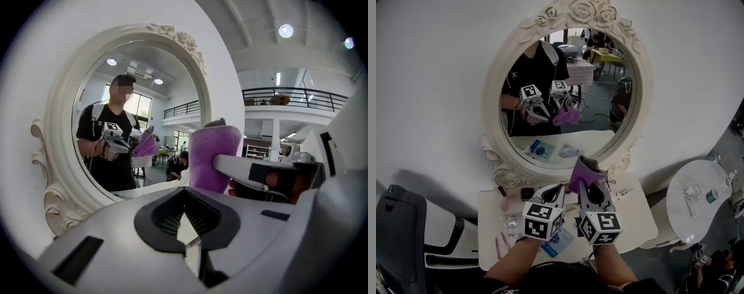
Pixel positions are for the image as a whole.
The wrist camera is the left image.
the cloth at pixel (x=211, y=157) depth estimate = 13.4cm.
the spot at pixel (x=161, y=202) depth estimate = 7.0cm.
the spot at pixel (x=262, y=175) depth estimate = 6.8cm.
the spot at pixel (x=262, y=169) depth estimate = 6.8cm.
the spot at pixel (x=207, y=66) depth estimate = 33.1cm.
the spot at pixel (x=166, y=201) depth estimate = 7.3cm.
